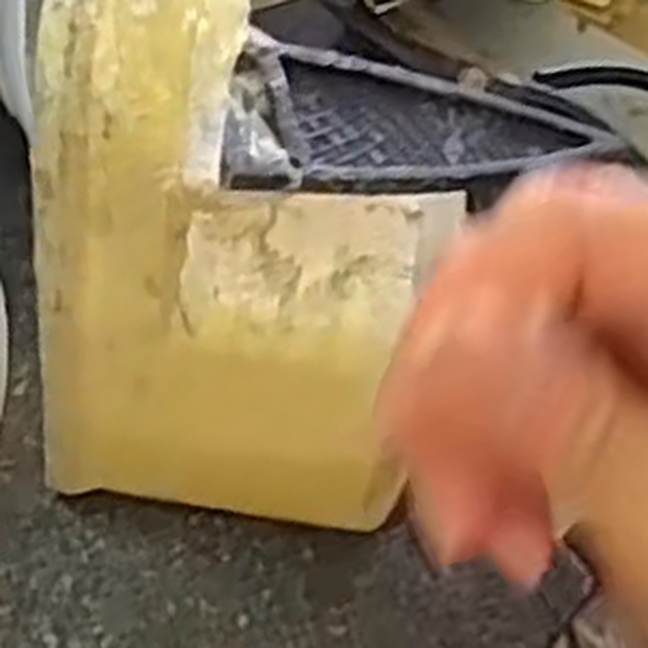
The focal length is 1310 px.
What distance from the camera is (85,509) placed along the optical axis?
45.7 centimetres

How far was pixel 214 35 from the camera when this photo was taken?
313mm

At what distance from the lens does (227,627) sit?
0.442 m

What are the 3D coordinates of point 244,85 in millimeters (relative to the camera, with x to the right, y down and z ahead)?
(-22, -66, 355)

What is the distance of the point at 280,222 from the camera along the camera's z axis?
1.263ft

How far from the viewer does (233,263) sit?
0.375m

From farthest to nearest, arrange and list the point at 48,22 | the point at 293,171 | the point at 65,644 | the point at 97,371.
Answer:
the point at 65,644, the point at 97,371, the point at 293,171, the point at 48,22

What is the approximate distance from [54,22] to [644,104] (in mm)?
345

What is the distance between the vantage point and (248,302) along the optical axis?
369 mm

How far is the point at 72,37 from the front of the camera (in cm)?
30.4

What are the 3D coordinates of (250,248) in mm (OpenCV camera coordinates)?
(-21, -22, 378)

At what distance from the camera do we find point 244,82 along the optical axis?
1.166 ft

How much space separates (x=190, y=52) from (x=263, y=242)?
83 millimetres

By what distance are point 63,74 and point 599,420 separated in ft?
0.543

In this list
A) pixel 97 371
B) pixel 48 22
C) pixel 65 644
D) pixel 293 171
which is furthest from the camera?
pixel 65 644

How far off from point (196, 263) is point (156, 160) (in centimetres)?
5.7

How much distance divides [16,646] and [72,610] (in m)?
0.021

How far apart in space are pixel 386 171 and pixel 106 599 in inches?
7.30

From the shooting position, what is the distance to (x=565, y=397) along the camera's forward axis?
0.639 feet

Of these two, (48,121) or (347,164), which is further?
(347,164)

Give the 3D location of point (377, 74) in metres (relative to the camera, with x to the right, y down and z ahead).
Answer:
(0.015, -0.071, 0.370)

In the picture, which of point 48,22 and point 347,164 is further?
point 347,164
